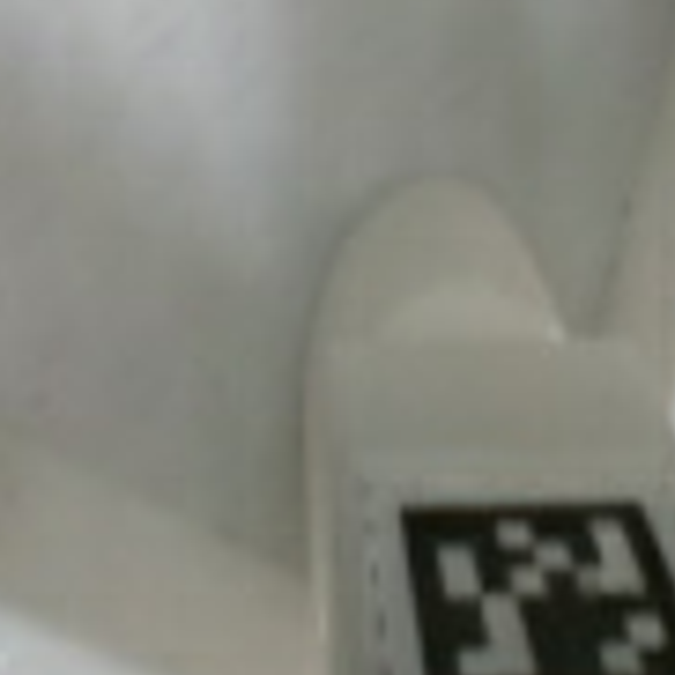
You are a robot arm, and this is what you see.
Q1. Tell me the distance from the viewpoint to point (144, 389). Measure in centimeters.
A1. 15 cm.

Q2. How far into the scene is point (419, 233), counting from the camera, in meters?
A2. 0.14 m.

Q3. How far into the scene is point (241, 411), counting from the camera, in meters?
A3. 0.15 m.

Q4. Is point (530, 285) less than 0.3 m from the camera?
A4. Yes.

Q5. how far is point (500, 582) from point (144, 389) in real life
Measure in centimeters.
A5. 7 cm.

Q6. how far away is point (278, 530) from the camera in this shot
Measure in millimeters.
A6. 155 mm.

